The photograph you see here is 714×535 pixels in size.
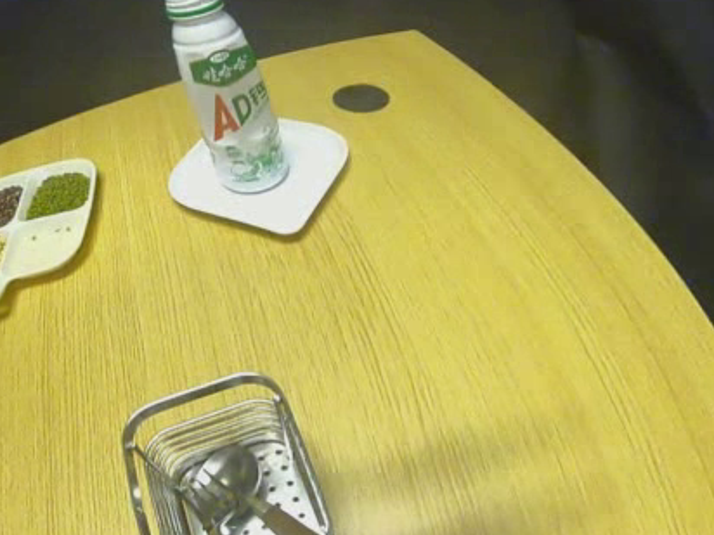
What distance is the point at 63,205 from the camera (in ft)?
1.517

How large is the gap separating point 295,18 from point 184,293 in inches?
17.40

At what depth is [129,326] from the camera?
36.8 cm

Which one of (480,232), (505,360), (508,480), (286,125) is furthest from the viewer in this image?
(286,125)

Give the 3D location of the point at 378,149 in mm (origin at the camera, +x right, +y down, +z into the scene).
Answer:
(25, -118, 495)

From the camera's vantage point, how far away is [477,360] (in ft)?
1.077

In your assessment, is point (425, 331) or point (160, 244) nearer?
point (425, 331)

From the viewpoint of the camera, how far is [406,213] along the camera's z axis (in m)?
0.430

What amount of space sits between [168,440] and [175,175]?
1.020 ft

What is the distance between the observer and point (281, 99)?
57.5 centimetres

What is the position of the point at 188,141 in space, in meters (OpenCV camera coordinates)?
(-0.157, -0.148, 0.538)

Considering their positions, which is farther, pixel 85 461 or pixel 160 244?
pixel 160 244

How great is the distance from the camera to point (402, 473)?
0.278 metres

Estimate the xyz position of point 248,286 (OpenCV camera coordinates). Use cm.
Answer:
(-7.4, 1.5, 38.7)

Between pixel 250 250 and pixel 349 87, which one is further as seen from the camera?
pixel 349 87

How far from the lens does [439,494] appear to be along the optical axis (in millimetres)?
268

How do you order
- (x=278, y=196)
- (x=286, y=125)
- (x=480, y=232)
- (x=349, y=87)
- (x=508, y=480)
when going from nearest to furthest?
(x=508, y=480)
(x=480, y=232)
(x=278, y=196)
(x=286, y=125)
(x=349, y=87)

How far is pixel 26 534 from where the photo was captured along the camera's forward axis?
250 millimetres

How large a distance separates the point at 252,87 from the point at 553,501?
348mm

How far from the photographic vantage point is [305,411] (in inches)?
12.17

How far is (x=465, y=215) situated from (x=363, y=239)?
8.2 cm

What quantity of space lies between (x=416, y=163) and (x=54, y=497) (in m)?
0.397

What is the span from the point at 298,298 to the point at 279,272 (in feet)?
0.104
